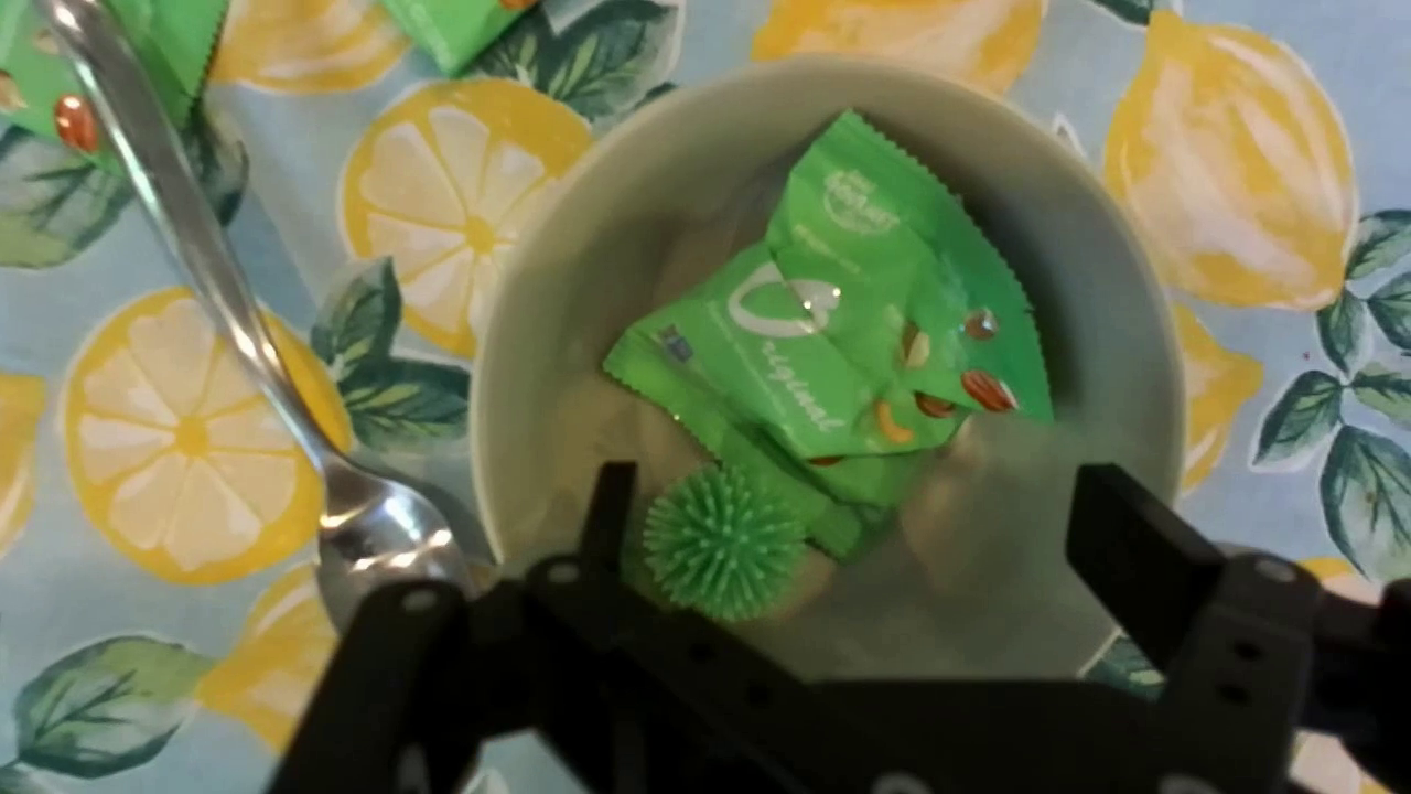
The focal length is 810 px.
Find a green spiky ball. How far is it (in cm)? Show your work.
Position in the image: (722, 538)
Opposite edges: (667, 493), (775, 602)
Apparent size = sqrt((775 - 667)^2 + (602 - 493)^2) = 153 px
Real size ≈ 3.9 cm
Distance = focal length * real size / apparent size = 810 * 3.9 / 153 = 20.6 cm
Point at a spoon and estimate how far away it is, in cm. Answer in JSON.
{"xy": [384, 530], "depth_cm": 20.6}
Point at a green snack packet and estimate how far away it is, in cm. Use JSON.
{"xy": [438, 34], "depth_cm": 20.3}
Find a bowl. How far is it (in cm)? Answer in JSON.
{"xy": [962, 602], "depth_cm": 20.2}
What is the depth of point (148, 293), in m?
0.22
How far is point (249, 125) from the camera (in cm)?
21.7
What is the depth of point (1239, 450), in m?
0.23
